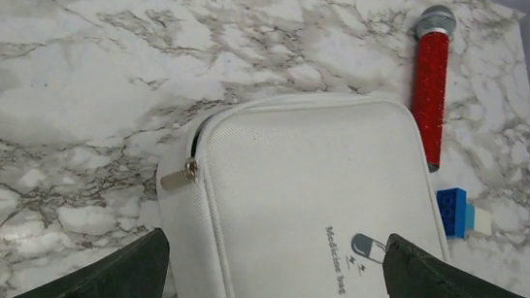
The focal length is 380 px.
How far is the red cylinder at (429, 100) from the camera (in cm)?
46.6
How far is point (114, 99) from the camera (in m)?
0.32
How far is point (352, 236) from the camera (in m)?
0.30
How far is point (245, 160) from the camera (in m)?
0.27
